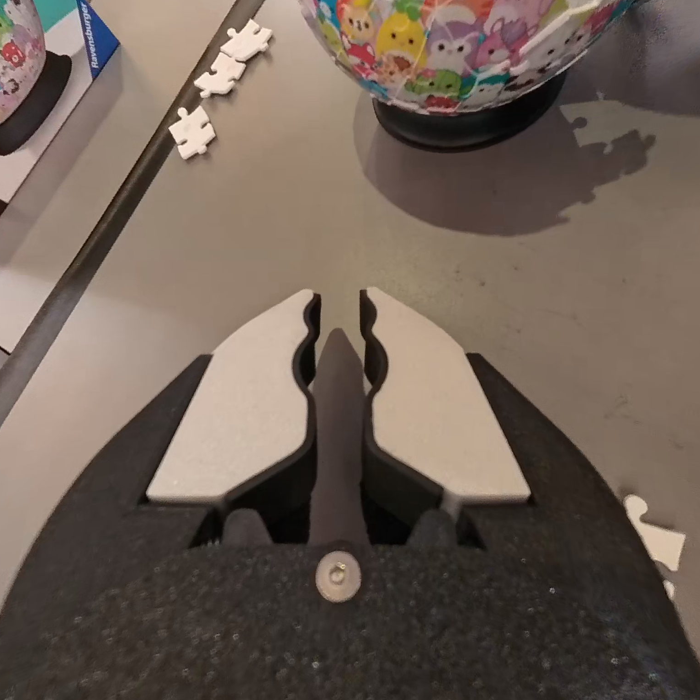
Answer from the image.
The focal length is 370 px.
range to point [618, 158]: 15 centimeters.
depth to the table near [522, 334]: 14 centimeters.
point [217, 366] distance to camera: 9 centimeters.
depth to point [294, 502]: 8 centimeters.
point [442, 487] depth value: 7 centimeters.
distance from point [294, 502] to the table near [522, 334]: 11 centimeters.
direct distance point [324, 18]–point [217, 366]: 12 centimeters.
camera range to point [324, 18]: 11 centimeters.
